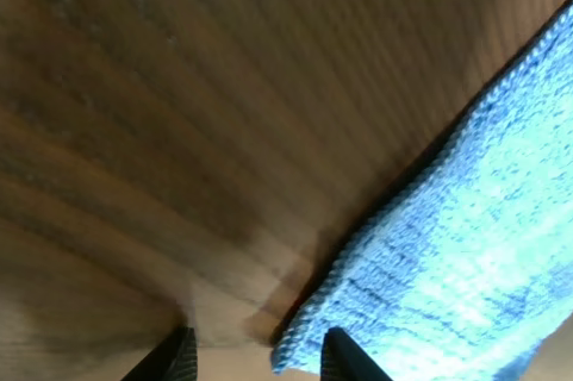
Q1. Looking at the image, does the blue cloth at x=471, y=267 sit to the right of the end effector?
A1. yes

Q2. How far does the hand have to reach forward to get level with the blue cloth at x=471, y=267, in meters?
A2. 0.056 m

